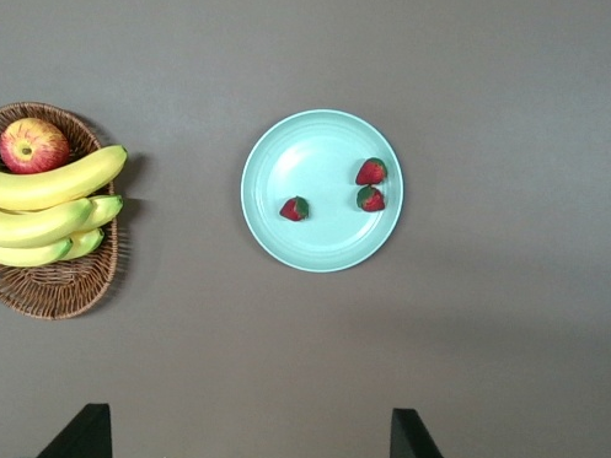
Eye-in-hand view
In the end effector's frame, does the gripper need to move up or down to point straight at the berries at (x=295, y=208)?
Up.
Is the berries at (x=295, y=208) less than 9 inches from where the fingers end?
No.
